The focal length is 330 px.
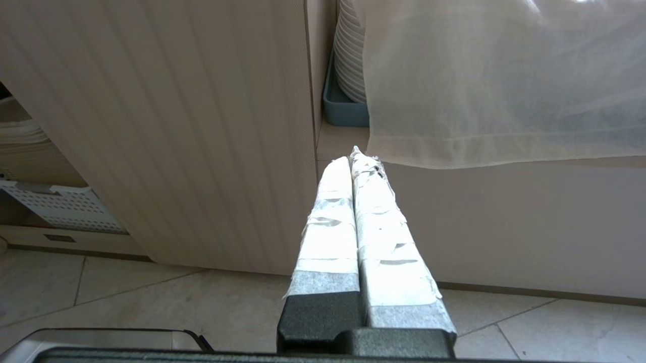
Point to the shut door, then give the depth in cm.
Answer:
[176,125], 42.8 cm

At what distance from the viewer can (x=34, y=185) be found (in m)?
0.632

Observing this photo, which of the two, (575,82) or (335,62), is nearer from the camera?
(575,82)

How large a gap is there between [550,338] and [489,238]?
29.9 cm

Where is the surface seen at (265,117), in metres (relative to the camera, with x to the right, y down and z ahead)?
(-0.072, -0.085, 0.398)

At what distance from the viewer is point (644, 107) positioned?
1.318 feet

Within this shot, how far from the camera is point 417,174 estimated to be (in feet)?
1.502

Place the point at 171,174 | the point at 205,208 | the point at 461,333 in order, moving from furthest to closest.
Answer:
the point at 461,333 → the point at 205,208 → the point at 171,174

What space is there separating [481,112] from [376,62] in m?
0.146

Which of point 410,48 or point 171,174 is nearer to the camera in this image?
point 410,48

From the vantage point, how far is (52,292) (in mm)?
760

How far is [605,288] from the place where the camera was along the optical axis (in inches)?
24.95

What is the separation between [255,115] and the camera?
398mm

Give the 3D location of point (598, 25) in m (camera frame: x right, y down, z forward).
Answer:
(0.298, -0.175, 0.345)

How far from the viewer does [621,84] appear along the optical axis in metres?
0.385

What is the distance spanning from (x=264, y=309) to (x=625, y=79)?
71.4 centimetres

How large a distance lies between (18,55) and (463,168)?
55.5 centimetres

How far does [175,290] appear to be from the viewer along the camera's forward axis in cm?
75.0

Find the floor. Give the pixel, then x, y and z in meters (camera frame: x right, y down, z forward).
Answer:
(126, 297), at (-0.456, 0.257, 0.745)
